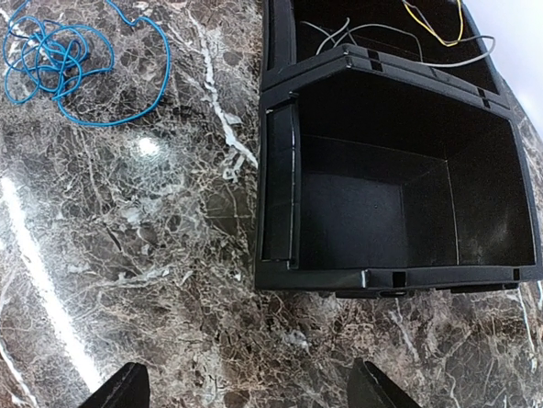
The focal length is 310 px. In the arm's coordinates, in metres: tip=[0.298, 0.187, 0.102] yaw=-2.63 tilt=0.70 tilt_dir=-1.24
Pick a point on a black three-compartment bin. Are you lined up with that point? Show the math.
Black three-compartment bin: pixel (395, 190)
Spot straight below the gripper: (225, 343)
Offset right in the image ≈ 0.125 m
Offset up in the image ≈ 0.102 m
Image right, in the arm's axes = (cos(yaw), sin(yaw)) = (cos(-2.63), sin(-2.63)) = (-0.872, -0.490)
Image up, in the arm's axes = (-sin(yaw), cos(yaw)) = (0.490, -0.872)
Move = offset right * image right + offset up * image up = 0.125 * (-0.872, -0.490) + 0.102 * (0.490, -0.872) = (-0.059, -0.150) m
Target = tip + move = (0.298, 0.187) + (-0.059, -0.150) = (0.239, 0.037) m
Distance to move = sqrt((-0.059)^2 + (-0.150)^2) = 0.161 m
Lined up (within 0.02 m)? 0.161 >= 0.02, so no
